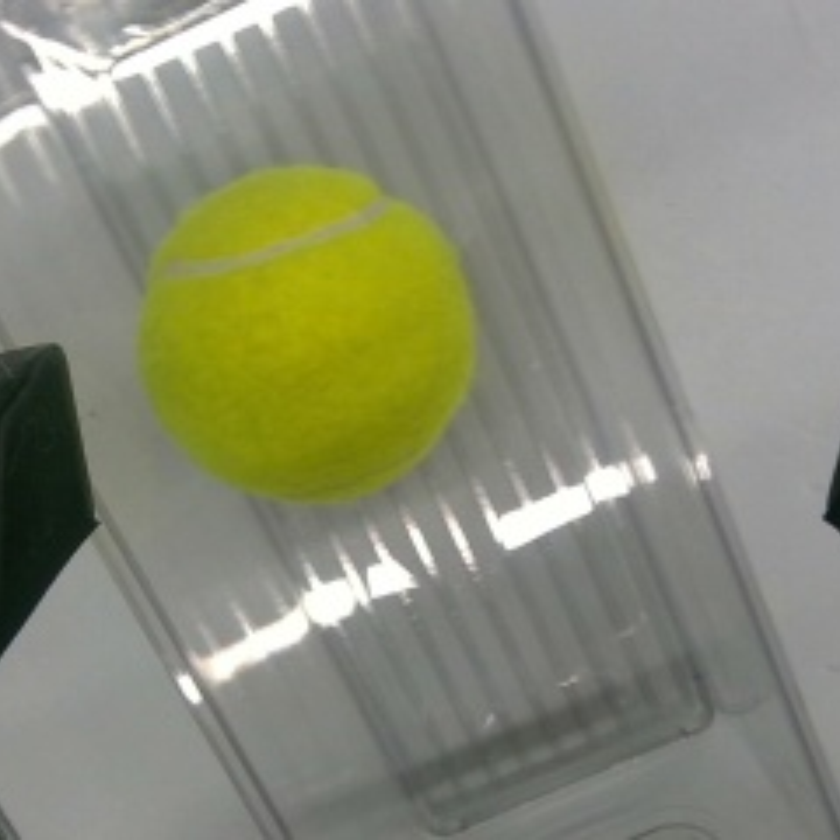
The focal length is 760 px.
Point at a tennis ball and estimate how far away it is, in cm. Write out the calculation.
Location: (306, 327)
Edges: (306, 169), (306, 498)
Apparent size = 498 - 169 = 329 px
Physical size ≈ 6.9 cm
Distance from the camera = focal length * physical size / apparent size = 760 * 6.9 / 329 = 15.9 cm
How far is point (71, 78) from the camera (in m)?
0.179
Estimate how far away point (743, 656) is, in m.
0.215
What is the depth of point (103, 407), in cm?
19.5
